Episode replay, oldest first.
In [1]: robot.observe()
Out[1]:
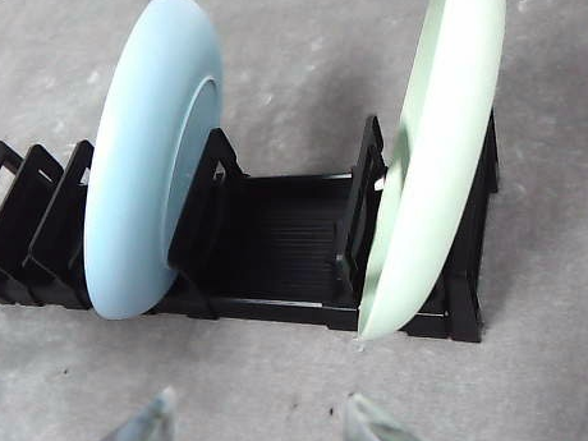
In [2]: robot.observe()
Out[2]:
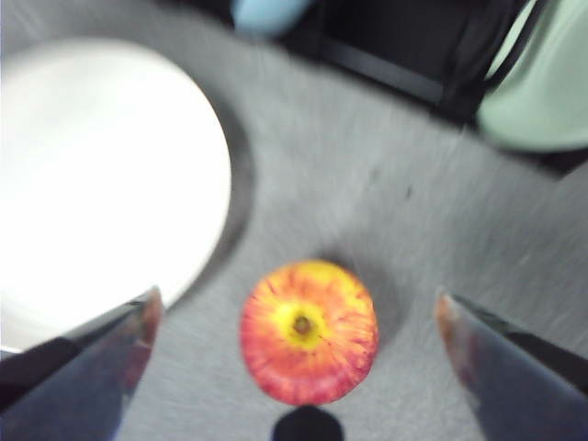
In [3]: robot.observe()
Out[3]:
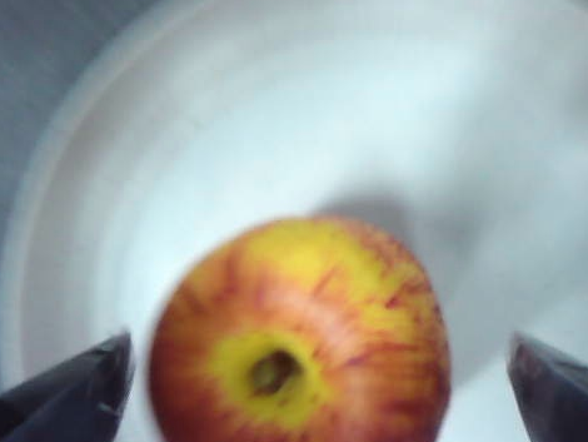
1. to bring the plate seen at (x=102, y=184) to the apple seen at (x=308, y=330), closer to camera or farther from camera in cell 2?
closer
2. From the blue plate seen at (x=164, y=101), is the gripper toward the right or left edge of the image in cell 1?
right
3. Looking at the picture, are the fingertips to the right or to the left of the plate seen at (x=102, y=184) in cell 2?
right
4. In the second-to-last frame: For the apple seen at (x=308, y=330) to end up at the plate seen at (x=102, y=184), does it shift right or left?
left
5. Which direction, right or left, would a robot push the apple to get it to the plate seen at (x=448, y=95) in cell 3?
right
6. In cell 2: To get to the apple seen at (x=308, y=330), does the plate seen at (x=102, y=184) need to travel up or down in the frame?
down
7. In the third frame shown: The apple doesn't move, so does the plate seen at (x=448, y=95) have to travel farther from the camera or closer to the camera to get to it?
closer
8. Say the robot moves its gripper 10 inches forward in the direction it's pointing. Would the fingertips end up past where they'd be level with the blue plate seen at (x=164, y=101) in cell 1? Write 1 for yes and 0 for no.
1
